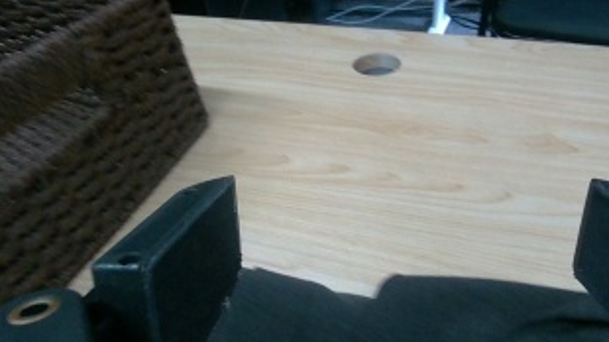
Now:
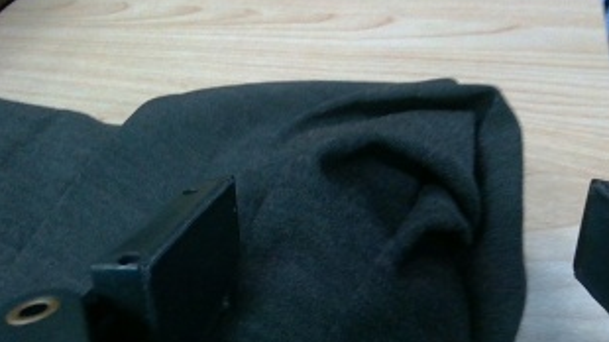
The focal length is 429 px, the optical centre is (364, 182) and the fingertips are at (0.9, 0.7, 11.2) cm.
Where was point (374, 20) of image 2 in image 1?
[495, 194]
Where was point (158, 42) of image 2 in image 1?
[322, 198]
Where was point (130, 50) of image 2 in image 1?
[301, 203]
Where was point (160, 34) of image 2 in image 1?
[322, 190]
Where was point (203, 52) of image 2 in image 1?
[362, 211]
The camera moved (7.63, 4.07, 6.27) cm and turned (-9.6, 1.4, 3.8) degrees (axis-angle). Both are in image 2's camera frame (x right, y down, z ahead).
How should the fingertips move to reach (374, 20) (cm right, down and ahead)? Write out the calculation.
In image 1: (495, 194)
Lens distortion: small
Without the rotation = (495, 194) rotated by (9.6, -1.4, -3.8) degrees = (483, 113)
Parallax in x = 483 − 374 = 109 px
Pixels from centre = 483 − 364 = 119 px
Depth = (focal length × move right − pixels from centre × move ahead) ÷ parallax = (429 × 7.63 − 119 × 6.27) ÷ 109 = (3273.27 − 746.13) ÷ 109 = 2527.14 ÷ 109 = 23.2 cm
Right of the camera = (x − centre x) × depth ÷ focal length = (374 − 364) × 23.2 ÷ 429 = 0.5 cm
Down from the camera = (y − centre y) × depth ÷ focal length = (20 − 182) × 23.2 ÷ 429 = -8.8 cm
Offset = (right, down, depth) − fingertips = (0.5, -8.8, 23.2) − (0.9, 0.7, 11.2) = (-0.4, -9.5, 12.0) cm
Between the fingers? no
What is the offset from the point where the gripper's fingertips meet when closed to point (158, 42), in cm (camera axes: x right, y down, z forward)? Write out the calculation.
In image 1: (322, 198)
Lens distortion: small
Without the rotation = (322, 198) rotated by (9.6, -1.4, -3.8) degrees = (310, 129)
Parallax in x = 310 − 158 = 152 px
Pixels from centre = 310 − 364 = -54 px
Depth = (focal length × move right − pixels from centre × move ahead) ÷ parallax = (429 × 7.63 − (-54) × 6.27) ÷ 152 = (3273.27 − (-338.58)) ÷ 152 = 3611.85 ÷ 152 = 23.8 cm
Right of the camera ≈ -11.6 cm
Down from the camera ≈ -7.8 cm
Offset = (right, down, depth) − fingertips = (-11.6, -7.8, 23.8) − (0.9, 0.7, 11.2) = (-12.5, -8.5, 12.6) cm
Between the fingers? no
